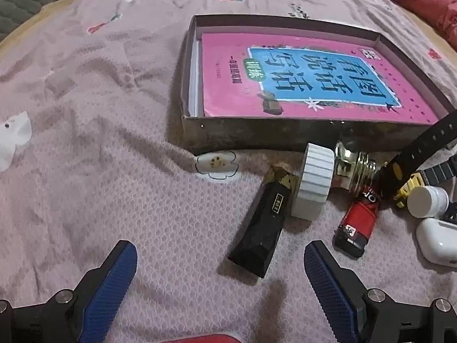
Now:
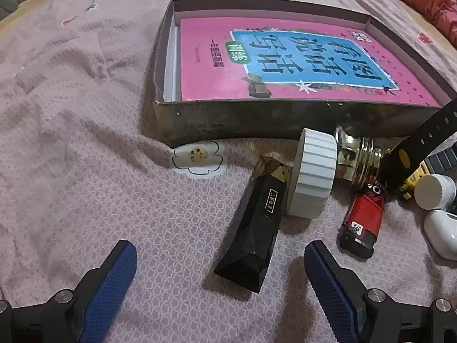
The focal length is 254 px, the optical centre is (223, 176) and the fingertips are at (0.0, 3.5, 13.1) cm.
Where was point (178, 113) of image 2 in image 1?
[201, 125]
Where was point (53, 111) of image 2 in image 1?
[87, 116]
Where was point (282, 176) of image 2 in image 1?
[288, 183]
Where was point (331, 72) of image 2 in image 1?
[338, 90]
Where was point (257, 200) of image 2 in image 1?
[266, 203]
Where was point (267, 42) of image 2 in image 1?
[281, 60]
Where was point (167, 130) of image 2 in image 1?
[191, 140]
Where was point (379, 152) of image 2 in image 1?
[374, 164]
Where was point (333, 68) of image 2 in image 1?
[340, 86]
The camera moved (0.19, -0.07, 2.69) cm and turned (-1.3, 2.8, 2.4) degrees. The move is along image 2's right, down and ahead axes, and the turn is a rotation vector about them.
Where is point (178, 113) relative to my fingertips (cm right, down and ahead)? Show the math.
Same point in image 1: (201, 125)
Lens distortion: small
Corrected for the turn = (201, 125) rotated by (1.3, -2.8, -2.4) degrees = (186, 120)
Disparity in x = 186 - 178 = 8 px, too small to triangulate
Depth ~ 14.1 cm
Right of the camera = (x - centre x) * depth / focal length = (178 - 223) * 14.1 / 254 = -2.5 cm
Down from the camera = (y - centre y) * depth / focal length = (113 - 176) * 14.1 / 254 = -3.5 cm
Offset = (right, down, depth) - fingertips = (-2.5, -3.5, 14.1) - (0.0, 3.5, 13.1) = (-2.5, -7.0, 1.0) cm
Would closing now pinch that exact spot? no
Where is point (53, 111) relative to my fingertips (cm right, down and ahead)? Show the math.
Same point in image 1: (87, 116)
Lens distortion: too large to triangulate
Depth ~ 15.8 cm
Right of the camera ~ -12.9 cm
Down from the camera ~ -5.0 cm
Offset = (right, down, depth) - fingertips = (-12.9, -5.0, 15.8) - (0.0, 3.5, 13.1) = (-12.9, -8.5, 2.7) cm
Would closing now pinch that exact spot? no
